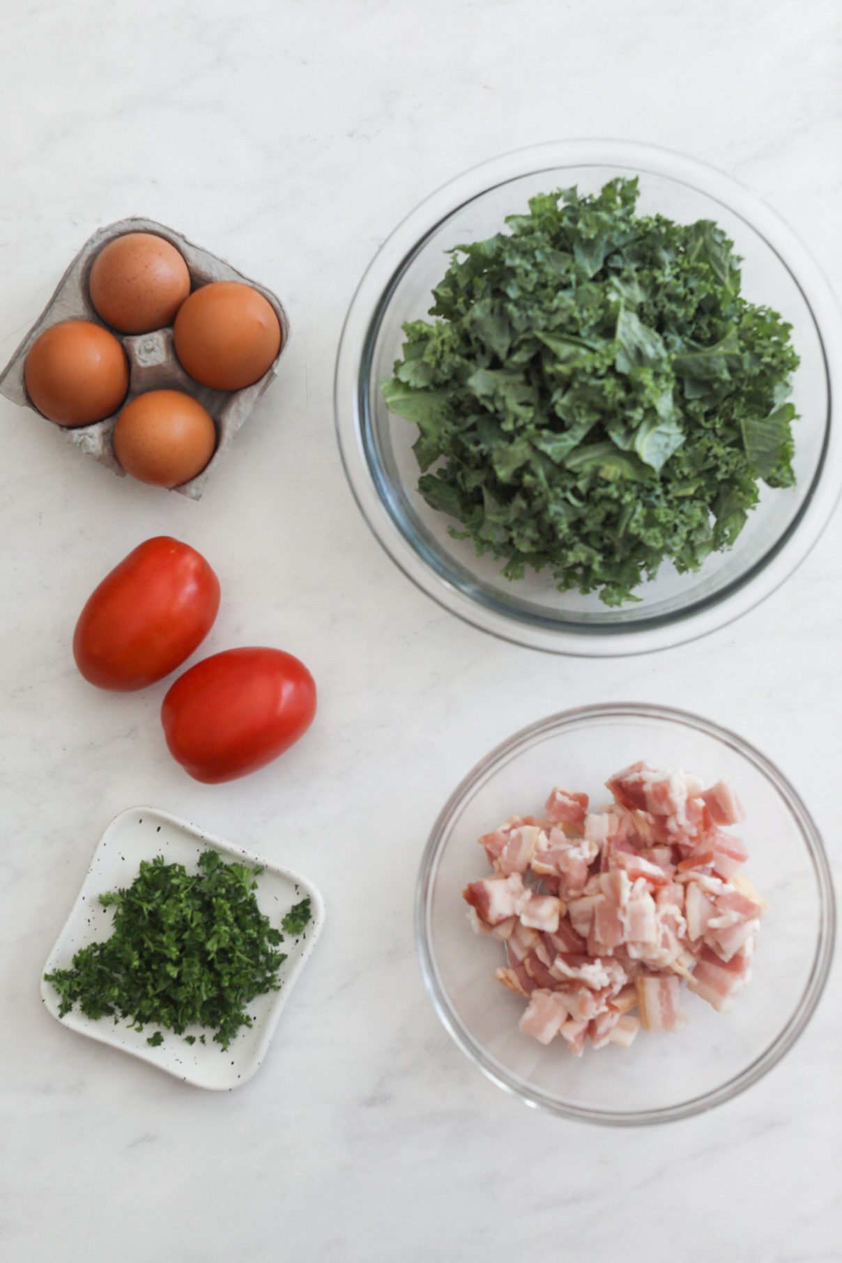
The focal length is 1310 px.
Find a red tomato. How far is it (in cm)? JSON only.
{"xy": [146, 615], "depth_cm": 56.3}
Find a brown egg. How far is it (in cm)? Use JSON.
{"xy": [76, 373], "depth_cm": 54.4}
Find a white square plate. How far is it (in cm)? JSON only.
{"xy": [99, 921], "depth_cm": 59.7}
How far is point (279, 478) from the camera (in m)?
0.596
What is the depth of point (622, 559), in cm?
51.2
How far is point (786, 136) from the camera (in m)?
0.584
